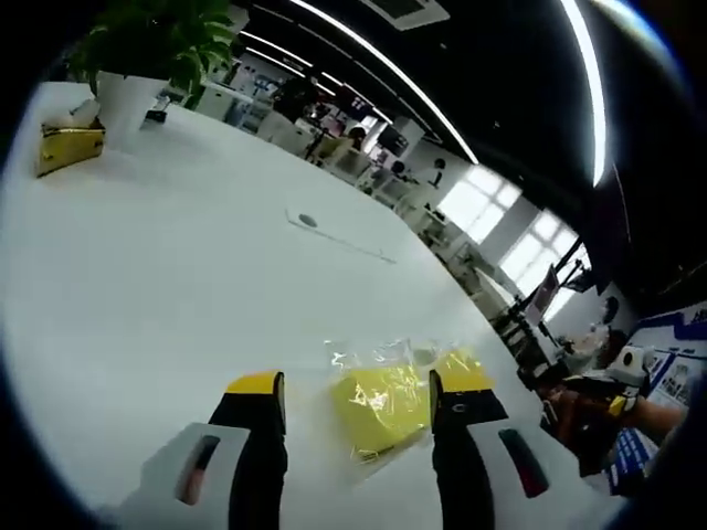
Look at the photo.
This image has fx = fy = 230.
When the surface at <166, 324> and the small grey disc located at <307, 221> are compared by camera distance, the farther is the small grey disc located at <307, 221>.
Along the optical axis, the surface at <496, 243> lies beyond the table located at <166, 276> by 4.238 m.
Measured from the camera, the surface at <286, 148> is 2.559 m away.
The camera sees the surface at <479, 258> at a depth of 4.481 m.
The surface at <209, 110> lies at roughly 1.859 m from the camera.
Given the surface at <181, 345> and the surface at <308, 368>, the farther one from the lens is the surface at <308, 368>.
